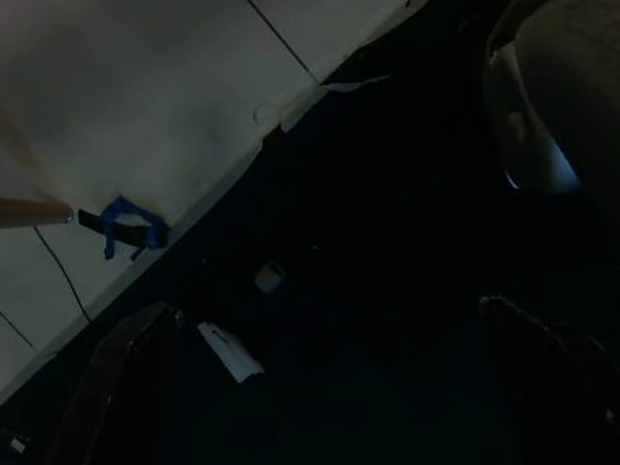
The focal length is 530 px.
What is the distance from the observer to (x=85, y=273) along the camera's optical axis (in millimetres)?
607

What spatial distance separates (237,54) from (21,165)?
27.9 centimetres

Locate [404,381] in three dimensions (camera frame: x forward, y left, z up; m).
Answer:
(0.601, -0.106, -0.169)

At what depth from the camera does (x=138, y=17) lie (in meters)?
0.53

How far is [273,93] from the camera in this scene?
0.54 m

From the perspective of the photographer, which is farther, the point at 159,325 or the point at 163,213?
the point at 163,213

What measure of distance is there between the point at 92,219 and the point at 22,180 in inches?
3.62

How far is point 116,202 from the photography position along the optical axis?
0.58 m

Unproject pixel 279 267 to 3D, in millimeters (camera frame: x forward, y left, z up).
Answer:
(577, 35, -38)

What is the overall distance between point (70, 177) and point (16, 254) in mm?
127

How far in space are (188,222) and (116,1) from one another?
24.0 centimetres

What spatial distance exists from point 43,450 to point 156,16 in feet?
1.77

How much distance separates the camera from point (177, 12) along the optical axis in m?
0.53

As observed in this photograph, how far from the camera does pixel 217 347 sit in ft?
2.00

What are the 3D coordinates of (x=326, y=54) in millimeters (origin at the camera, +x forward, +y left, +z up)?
(522, -16, 176)

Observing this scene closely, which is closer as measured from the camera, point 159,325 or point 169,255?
point 159,325

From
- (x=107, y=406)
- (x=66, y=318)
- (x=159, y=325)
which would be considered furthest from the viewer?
(x=66, y=318)

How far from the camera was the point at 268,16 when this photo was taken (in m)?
0.52

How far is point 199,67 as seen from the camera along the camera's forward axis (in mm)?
537

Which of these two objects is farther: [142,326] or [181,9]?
[181,9]

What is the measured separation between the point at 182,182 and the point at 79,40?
18.3 cm

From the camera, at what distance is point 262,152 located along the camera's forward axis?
54.9cm

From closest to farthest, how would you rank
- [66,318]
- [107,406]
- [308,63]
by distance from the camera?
[107,406]
[308,63]
[66,318]
